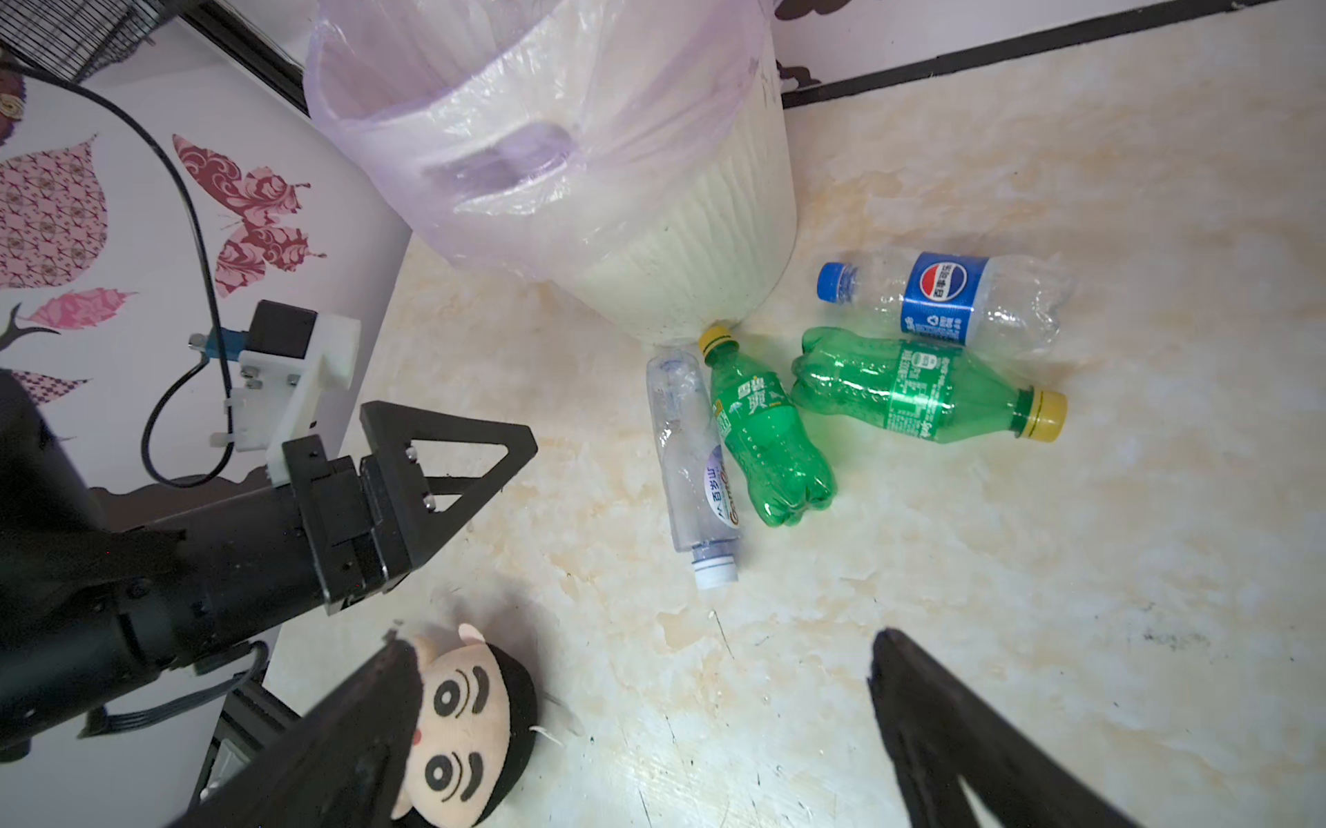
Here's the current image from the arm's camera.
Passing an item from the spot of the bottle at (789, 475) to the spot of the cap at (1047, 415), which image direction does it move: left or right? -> right
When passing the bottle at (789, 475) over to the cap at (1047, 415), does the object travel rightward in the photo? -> yes
